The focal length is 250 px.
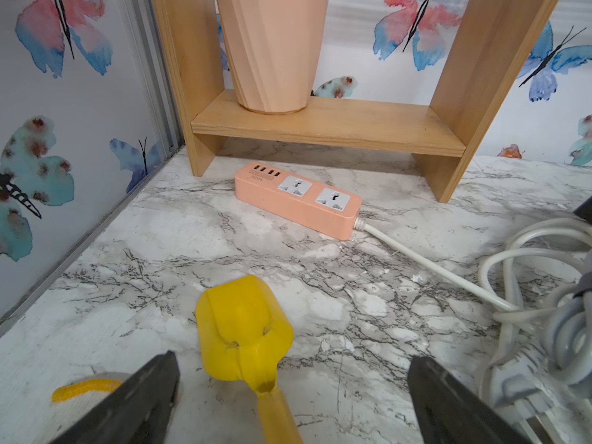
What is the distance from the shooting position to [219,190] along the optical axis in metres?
0.337

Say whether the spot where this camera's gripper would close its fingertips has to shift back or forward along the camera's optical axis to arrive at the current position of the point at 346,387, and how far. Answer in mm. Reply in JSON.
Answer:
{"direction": "forward", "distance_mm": 85}

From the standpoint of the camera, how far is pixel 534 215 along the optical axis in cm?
34.8

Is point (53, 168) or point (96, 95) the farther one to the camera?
point (96, 95)

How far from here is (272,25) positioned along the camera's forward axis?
27.3 cm

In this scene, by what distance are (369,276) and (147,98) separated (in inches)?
17.41

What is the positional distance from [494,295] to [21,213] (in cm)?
46.2

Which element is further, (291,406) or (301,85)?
(301,85)

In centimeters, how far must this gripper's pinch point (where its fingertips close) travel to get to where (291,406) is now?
10.0

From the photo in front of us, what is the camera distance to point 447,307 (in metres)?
0.234

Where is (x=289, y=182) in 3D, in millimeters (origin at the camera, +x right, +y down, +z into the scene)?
(-7, -45, 306)

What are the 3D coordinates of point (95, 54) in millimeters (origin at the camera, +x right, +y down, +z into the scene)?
(-258, -202, 319)

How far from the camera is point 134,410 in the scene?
0.072 metres

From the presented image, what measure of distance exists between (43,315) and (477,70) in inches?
19.67

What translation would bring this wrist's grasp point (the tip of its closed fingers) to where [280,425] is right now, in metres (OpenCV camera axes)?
(-0.007, 0.054, 0.042)

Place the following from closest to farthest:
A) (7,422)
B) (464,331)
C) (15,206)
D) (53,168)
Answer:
(7,422) < (464,331) < (15,206) < (53,168)

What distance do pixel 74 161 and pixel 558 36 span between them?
27.09 inches

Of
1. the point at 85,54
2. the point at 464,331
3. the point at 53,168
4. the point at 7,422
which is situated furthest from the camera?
the point at 85,54

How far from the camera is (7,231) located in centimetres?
24.5

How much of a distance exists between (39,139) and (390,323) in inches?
15.80

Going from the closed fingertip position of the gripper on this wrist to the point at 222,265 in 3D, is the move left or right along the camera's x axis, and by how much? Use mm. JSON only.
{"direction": "left", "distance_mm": 72}

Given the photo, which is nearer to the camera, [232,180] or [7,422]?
[7,422]

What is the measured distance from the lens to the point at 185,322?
204 millimetres

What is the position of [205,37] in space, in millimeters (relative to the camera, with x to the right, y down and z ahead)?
(-121, -231, 336)

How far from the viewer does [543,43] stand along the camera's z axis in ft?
1.251

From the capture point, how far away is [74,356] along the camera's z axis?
181mm

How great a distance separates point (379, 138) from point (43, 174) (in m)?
0.392
